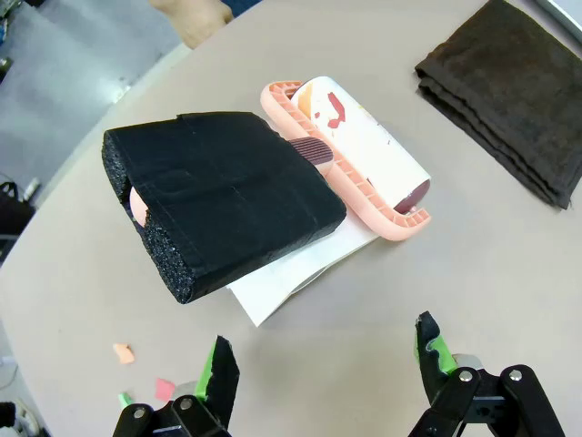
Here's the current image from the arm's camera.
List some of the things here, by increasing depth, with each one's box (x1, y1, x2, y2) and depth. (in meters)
green paper scrap: [428, 335, 457, 374], 0.090 m
black foam block: [102, 112, 346, 303], 0.124 m
pink lint roller: [261, 76, 430, 240], 0.192 m
white paper: [228, 208, 377, 327], 0.216 m
dark brown folded cloth: [416, 0, 582, 209], 0.228 m
green paper scrap: [118, 392, 134, 409], 0.251 m
orange paper scrap: [114, 343, 135, 364], 0.258 m

